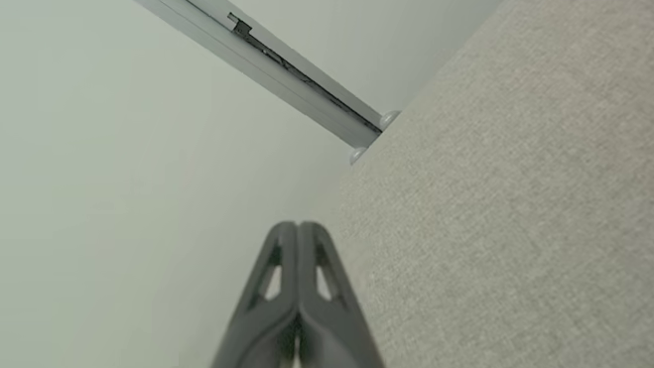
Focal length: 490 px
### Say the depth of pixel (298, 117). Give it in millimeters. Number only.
705

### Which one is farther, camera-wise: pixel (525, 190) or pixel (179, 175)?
pixel (179, 175)

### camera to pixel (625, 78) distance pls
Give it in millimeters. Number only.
223

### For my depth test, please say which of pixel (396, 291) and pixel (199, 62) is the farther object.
pixel (199, 62)

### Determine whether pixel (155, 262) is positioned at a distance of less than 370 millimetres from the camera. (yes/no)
No

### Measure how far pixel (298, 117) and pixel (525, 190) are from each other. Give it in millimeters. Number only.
501

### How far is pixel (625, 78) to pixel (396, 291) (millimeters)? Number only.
149

